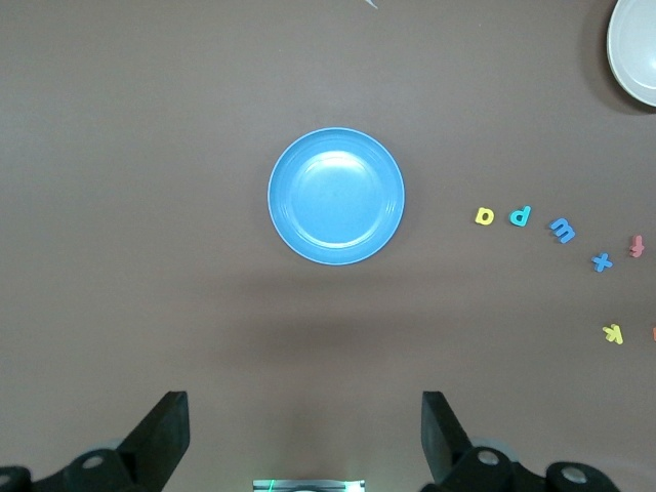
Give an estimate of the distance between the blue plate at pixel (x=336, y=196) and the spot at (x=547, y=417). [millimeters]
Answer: The direct distance between the blue plate at pixel (x=336, y=196) and the spot at (x=547, y=417) works out to 506 millimetres.
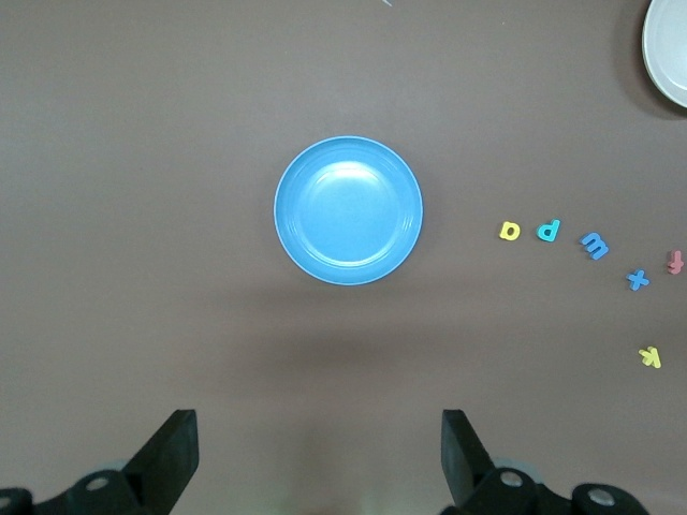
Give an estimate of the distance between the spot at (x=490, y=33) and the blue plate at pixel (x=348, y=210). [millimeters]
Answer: The direct distance between the spot at (x=490, y=33) and the blue plate at pixel (x=348, y=210) works out to 292 millimetres.
